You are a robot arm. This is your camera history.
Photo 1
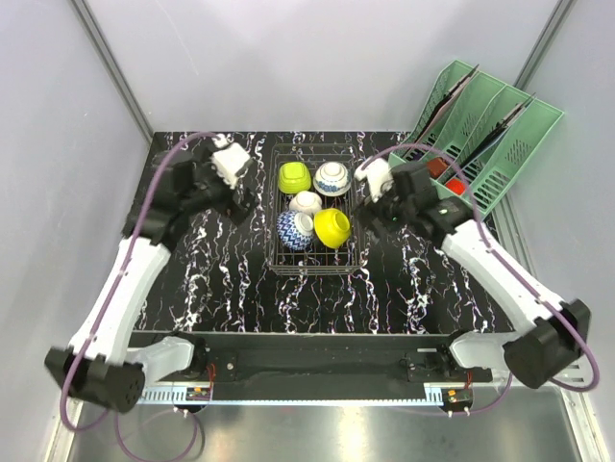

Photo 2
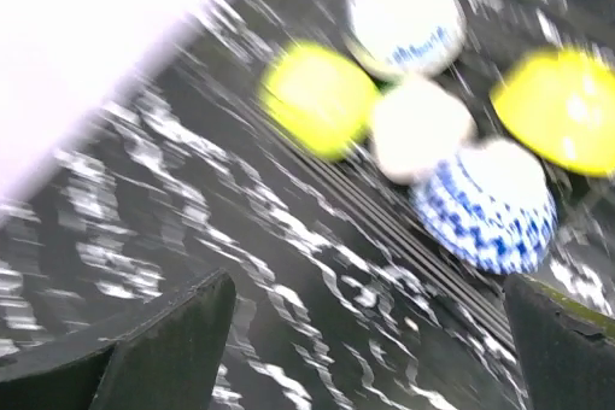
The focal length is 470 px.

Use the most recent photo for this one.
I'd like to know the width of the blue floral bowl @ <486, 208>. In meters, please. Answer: About 0.102 meters.
